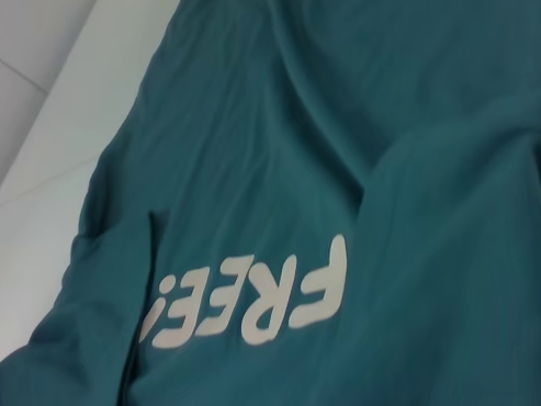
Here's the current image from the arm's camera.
1. The spot at pixel x=389, y=42 and the spot at pixel x=431, y=244: which one is nearer to the camera? Reply in plain English.
Comparing how far the spot at pixel x=389, y=42 and the spot at pixel x=431, y=244 are from the camera, the nearer is the spot at pixel x=431, y=244.
2. Say the depth of the letters at pixel x=255, y=307. (in cm) A rough figure will do. Reply in plain English.
The letters at pixel x=255, y=307 sits 36cm from the camera.
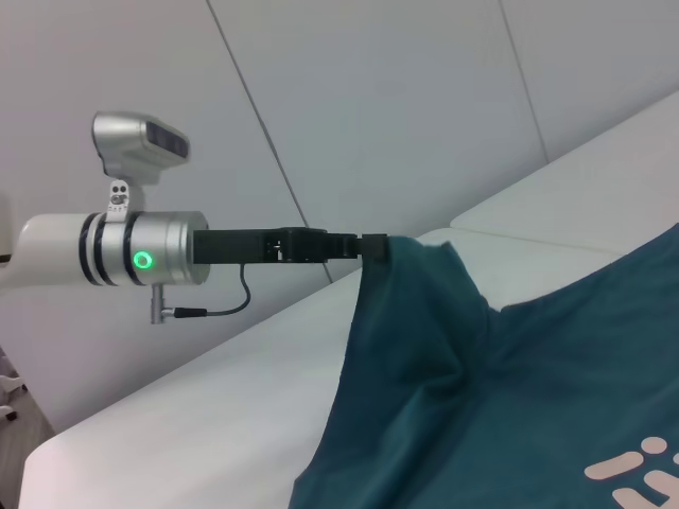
3. The cloth at pixel x=424, y=339 and the pale wall at pixel x=424, y=105: which one is nearer to the camera? Reply in plain English.
Comparing how far the cloth at pixel x=424, y=339 and the pale wall at pixel x=424, y=105 are from the camera, the nearer is the cloth.
4. Say the depth of the spot at pixel x=69, y=441. (in cm) A rough figure will do. Reply in plain English.
The spot at pixel x=69, y=441 sits 73cm from the camera.
